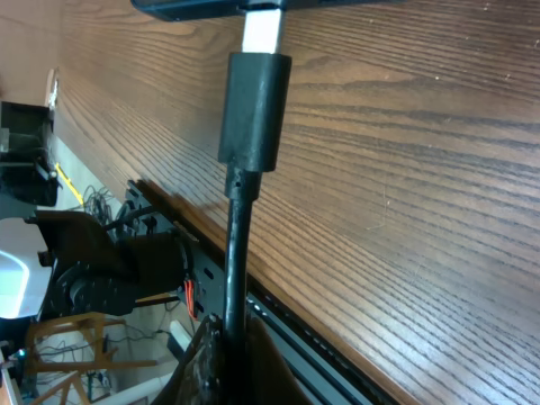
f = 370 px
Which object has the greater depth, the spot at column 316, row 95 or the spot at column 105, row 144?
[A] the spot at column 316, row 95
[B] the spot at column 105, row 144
B
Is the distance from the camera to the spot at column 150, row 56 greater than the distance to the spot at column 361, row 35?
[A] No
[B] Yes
B
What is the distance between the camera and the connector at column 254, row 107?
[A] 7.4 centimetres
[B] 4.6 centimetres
A
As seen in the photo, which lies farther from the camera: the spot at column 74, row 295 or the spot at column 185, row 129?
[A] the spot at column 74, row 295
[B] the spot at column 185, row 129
B
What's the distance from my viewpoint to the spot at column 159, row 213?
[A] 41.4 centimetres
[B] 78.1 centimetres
A
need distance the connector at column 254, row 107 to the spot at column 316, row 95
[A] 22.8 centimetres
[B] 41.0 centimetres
A
